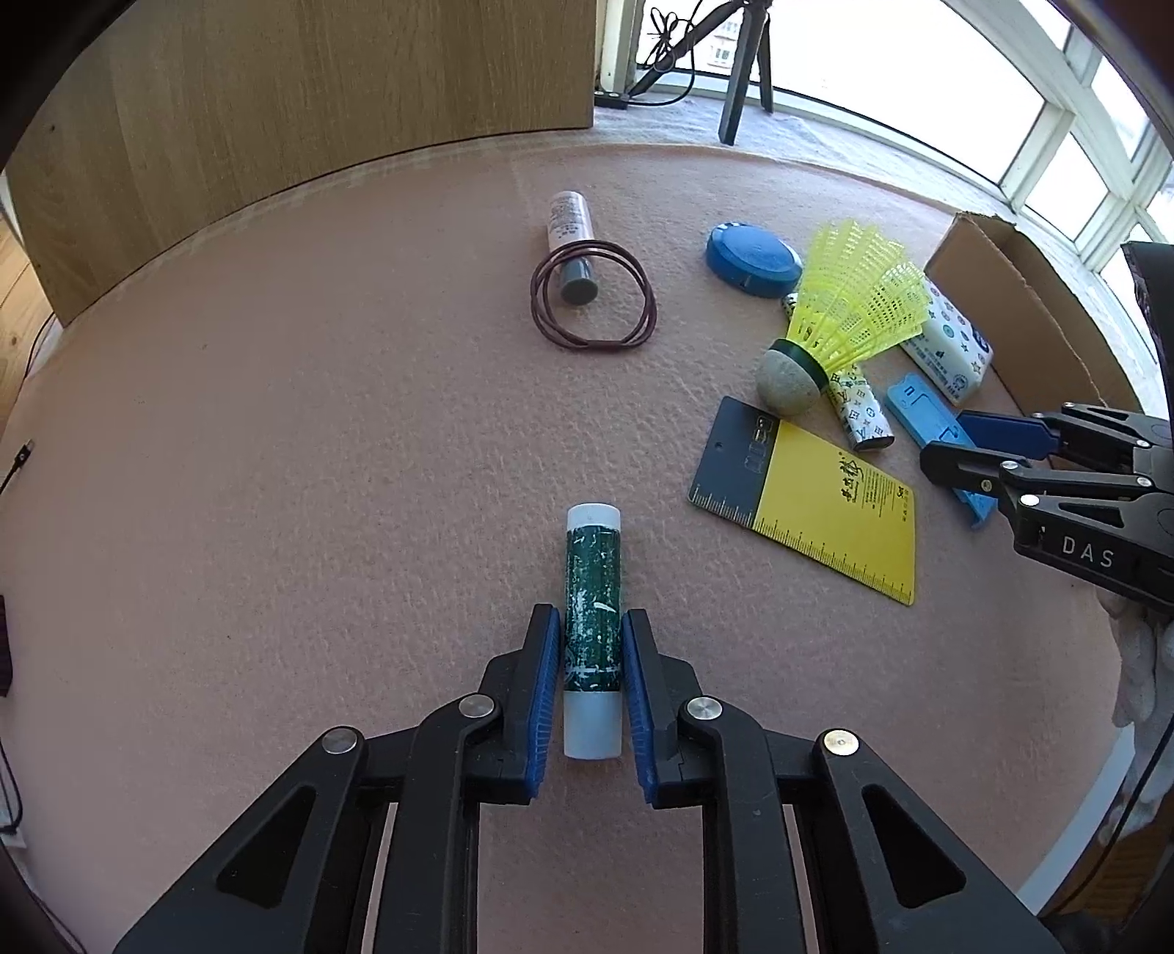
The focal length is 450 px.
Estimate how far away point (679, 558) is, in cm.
13.9
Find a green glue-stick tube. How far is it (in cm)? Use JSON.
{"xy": [593, 700], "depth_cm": 10.8}
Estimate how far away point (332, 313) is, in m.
0.17
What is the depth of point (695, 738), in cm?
7.4
